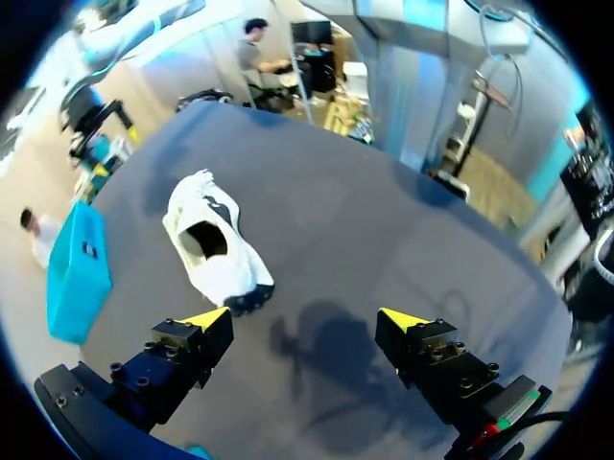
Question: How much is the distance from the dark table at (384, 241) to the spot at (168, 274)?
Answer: About 38.1 cm

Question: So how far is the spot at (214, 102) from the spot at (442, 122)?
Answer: About 88.5 cm

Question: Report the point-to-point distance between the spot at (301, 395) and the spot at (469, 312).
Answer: About 26.7 cm

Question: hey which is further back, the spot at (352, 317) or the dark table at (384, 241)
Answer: The dark table at (384, 241)

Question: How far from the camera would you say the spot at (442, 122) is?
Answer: About 48.0 cm

